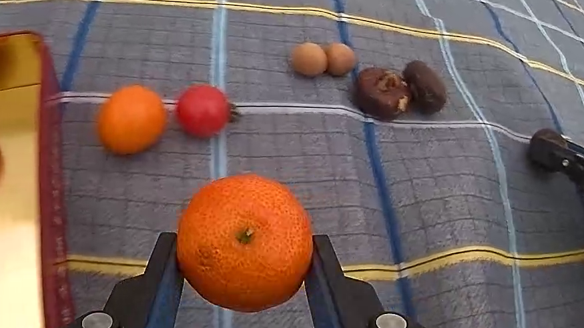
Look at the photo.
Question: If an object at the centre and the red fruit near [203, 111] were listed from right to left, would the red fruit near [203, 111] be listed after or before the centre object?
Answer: after

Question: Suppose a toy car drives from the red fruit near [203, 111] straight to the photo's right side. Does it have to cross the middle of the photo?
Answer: yes

